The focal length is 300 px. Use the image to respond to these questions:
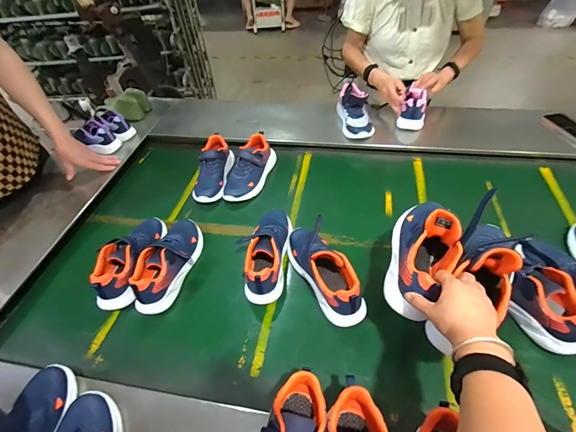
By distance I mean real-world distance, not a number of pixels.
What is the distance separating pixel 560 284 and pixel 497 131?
746mm

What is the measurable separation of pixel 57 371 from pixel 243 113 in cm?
96.0

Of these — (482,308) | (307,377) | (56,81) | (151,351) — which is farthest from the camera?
(56,81)

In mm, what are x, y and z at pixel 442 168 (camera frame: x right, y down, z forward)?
(481, -148, 940)

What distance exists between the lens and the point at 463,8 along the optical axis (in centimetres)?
103.6

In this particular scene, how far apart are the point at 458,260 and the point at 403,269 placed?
0.084 meters

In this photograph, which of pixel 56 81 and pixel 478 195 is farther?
pixel 56 81

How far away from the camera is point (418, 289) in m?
0.462

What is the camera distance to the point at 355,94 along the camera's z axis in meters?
0.978

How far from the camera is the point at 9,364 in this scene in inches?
24.34

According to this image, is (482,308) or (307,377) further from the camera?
(307,377)

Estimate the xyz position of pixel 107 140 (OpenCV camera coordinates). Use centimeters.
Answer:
(-59.5, -24.9, 100.0)

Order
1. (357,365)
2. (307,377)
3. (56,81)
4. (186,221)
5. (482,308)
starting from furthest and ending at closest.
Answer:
(56,81) → (186,221) → (357,365) → (307,377) → (482,308)

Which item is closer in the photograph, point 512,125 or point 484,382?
point 484,382

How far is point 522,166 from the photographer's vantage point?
918 mm

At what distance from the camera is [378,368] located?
0.569m

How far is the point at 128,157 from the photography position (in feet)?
3.427

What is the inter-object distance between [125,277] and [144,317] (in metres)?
0.099

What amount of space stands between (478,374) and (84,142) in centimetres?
120.1

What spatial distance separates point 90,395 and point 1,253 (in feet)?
1.740

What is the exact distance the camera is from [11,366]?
0.616 m

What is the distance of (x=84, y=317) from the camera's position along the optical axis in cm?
72.8

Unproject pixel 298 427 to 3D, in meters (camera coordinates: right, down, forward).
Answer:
(0.014, 0.284, 0.407)
